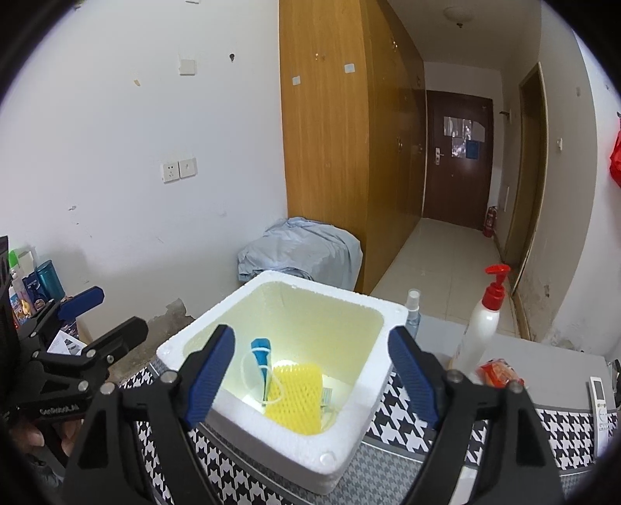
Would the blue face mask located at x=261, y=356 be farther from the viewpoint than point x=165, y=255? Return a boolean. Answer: False
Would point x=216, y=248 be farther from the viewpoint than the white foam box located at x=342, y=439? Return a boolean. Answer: True
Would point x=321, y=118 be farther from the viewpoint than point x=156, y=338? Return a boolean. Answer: True
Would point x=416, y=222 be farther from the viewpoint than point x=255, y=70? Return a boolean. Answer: True
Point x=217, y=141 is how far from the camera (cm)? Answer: Roughly 102.4 centimeters from the viewpoint.
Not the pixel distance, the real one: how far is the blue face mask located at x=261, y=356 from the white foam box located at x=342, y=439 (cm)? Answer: It's about 14.1 centimeters.
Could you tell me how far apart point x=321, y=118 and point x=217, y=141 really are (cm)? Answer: Close to 61.4 centimeters.
